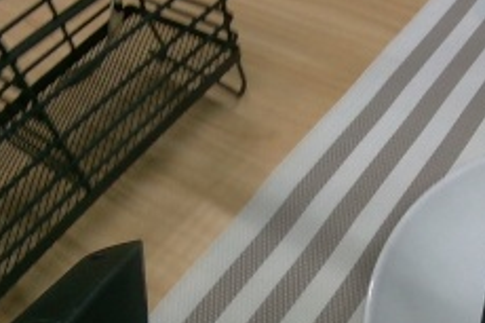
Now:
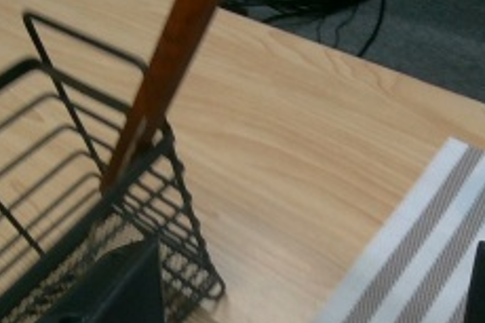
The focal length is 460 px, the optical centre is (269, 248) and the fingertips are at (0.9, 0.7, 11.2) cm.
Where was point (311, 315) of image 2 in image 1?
[332, 104]
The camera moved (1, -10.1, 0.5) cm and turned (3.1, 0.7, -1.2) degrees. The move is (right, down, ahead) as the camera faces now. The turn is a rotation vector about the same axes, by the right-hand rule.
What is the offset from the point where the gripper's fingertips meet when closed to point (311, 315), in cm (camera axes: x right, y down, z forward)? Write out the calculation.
In image 1: (332, 104)
Lens distortion: small
Corrected for the turn = (332, 104) rotated by (-3.1, -0.7, 1.2) degrees = (328, 132)
Parallax in y = 132 − 315 = -183 px
Pixels from centre = 132 − 248 = -116 px
Depth = (focal length × move down − pixels from centre × move ahead) ÷ parallax = (460 × (-10.1) − (-116) × 0.5) ÷ (-183) = (-4646 − (-58)) ÷ (-183) = -4588 ÷ (-183) = 25.1 cm
Right of the camera = (x − centre x) × depth ÷ focal length = (311 − 269) × 25.1 ÷ 460 = 2.3 cm
Down from the camera = (y − centre y) × depth ÷ focal length = (315 − 248) × 25.1 ÷ 460 = 3.7 cm
Offset = (right, down, depth) − fingertips = (2.3, 3.7, 25.1) − (0.9, 0.7, 11.2) = (1.4, 3.0, 13.9) cm
Would closing now pinch that exact spot? no
